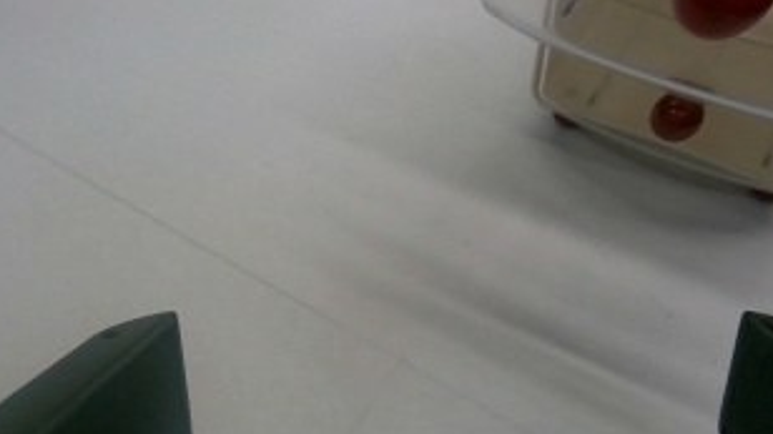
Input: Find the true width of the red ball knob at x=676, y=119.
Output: 1.7cm
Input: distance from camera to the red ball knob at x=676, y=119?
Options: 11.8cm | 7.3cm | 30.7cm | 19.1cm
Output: 19.1cm
